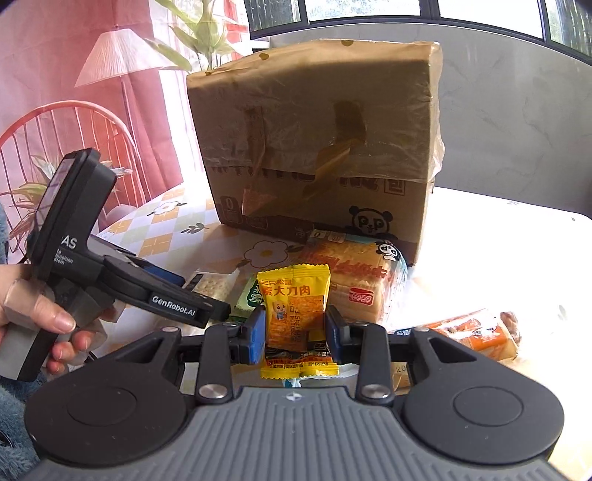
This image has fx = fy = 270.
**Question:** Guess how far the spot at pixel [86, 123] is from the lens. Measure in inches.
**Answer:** Roughly 16.3 inches.

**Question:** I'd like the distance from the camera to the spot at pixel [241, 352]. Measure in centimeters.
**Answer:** Roughly 9.1 centimeters.

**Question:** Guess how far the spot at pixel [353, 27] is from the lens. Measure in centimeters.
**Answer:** Roughly 108.8 centimeters.

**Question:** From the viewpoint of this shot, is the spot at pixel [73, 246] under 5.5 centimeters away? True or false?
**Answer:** False.

